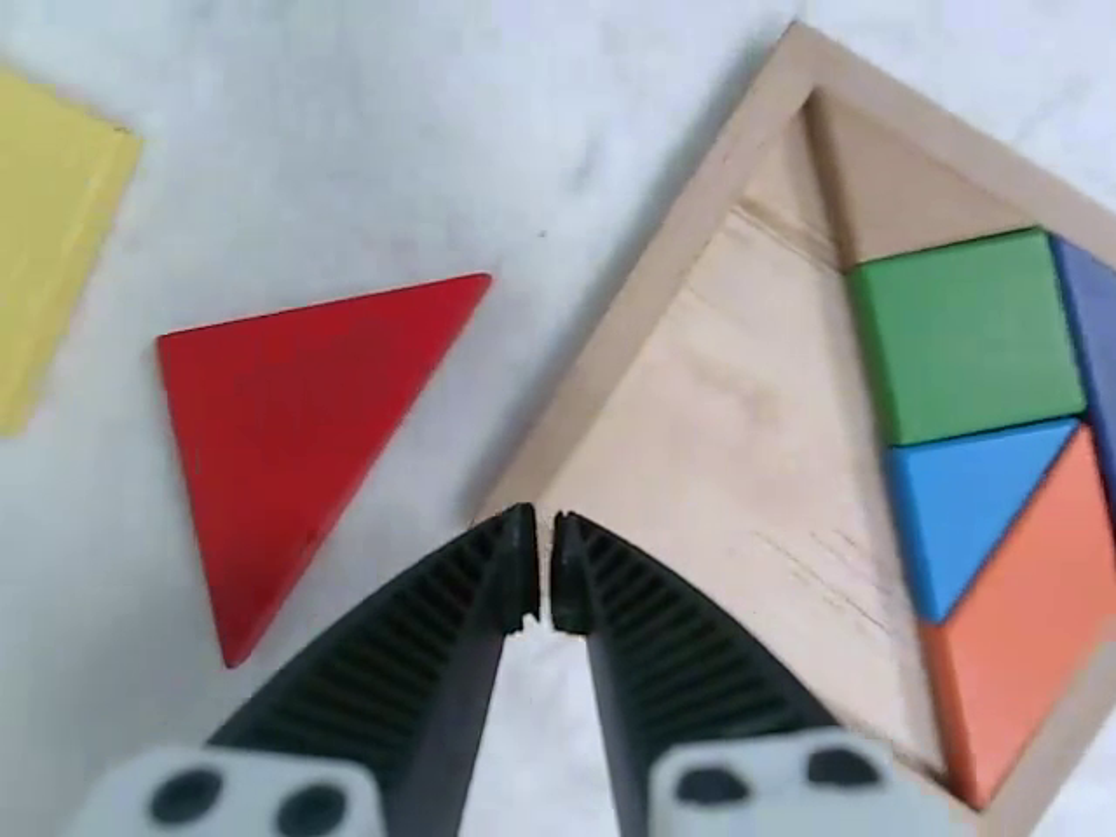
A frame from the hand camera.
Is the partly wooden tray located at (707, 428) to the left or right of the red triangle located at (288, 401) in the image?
right
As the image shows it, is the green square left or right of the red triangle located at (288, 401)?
right
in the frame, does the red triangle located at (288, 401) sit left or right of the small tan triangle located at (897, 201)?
left
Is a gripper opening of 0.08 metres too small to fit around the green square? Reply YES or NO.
NO
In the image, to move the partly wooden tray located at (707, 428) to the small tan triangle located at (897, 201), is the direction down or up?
up
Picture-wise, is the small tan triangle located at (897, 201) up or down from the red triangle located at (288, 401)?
up
